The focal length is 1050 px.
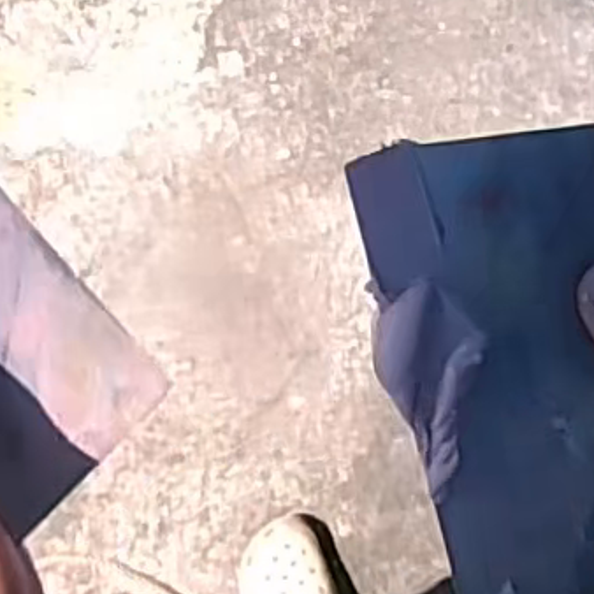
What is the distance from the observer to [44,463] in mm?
392

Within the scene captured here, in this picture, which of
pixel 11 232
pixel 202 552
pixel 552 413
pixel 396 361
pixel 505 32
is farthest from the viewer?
pixel 505 32

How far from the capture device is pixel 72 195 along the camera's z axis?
1.468 meters

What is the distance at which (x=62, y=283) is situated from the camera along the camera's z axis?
40.4cm

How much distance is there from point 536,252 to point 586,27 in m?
1.398

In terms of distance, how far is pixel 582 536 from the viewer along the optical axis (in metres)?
0.300

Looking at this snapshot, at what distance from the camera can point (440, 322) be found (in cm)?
26.3

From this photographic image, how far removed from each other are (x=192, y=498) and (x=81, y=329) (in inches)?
41.18

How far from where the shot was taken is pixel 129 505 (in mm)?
1411

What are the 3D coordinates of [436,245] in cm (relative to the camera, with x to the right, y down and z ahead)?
(3.5, -1.3, 26.2)

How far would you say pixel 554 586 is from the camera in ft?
0.977

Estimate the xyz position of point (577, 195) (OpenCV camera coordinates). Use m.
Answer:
(0.078, -0.028, 0.285)

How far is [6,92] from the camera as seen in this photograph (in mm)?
1488

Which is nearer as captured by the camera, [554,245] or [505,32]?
[554,245]

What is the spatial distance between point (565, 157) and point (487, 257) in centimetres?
3.8

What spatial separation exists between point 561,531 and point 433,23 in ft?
4.390

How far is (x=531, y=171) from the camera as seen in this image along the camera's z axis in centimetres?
27.3

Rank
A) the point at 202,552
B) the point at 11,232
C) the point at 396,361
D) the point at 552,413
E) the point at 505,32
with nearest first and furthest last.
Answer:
the point at 396,361
the point at 552,413
the point at 11,232
the point at 202,552
the point at 505,32

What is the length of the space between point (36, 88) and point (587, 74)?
81.4 centimetres

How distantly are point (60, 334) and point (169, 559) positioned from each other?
105.4 cm

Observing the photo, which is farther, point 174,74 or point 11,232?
point 174,74

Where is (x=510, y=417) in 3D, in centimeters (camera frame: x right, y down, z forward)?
(5.8, 3.3, 28.2)

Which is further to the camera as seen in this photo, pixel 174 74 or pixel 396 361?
pixel 174 74
